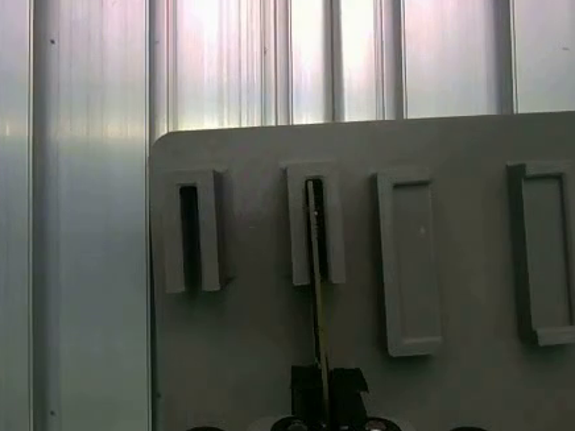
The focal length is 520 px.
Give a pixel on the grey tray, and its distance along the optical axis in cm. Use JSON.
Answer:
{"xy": [463, 402], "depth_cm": 17.5}

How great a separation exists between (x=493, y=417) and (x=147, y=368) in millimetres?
117

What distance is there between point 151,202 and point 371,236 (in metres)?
0.074

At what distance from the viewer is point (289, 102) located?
0.179 meters

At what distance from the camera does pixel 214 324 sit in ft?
0.567

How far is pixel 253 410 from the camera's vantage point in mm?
173

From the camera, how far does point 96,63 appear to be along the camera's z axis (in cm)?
17.7

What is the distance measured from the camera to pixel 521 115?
175 mm

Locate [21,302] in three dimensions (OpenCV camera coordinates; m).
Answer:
(-0.090, 0.029, 0.177)

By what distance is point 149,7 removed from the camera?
179 millimetres

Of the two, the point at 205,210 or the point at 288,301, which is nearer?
the point at 205,210

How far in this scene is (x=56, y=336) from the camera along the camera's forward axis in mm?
179

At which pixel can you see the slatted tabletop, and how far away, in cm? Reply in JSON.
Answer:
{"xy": [1, 191], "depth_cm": 17.7}

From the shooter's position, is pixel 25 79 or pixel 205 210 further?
pixel 25 79

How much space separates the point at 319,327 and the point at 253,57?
0.093m

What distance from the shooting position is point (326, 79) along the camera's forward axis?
18.0 centimetres

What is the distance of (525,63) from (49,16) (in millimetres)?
169

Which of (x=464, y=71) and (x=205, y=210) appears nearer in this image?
(x=205, y=210)

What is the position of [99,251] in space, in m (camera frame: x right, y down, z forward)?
(-0.063, 0.012, 0.178)
